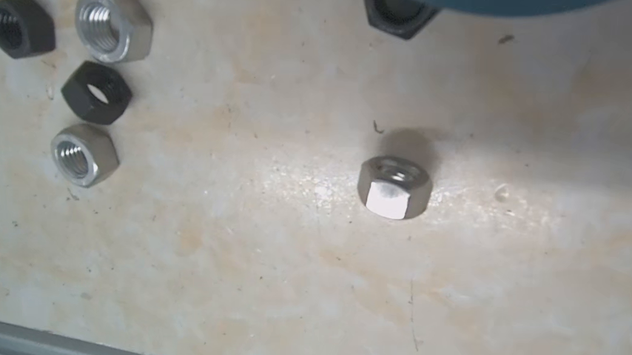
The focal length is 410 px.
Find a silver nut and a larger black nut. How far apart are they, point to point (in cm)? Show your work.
Silver nut: at (395, 185), depth ≈ 14.4 cm
Larger black nut: at (19, 20), depth ≈ 16.4 cm
Gap in the image plane ≈ 16.2 cm
Depth gap = 16.4 − 14.4 = 2.0 cm
Total distance = √(gap in the image plane² + depth gap²) = √(16.2² + 2.0²) = 16.3 cm
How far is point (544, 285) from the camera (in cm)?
15.9
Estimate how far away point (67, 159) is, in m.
0.186
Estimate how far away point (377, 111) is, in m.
0.150
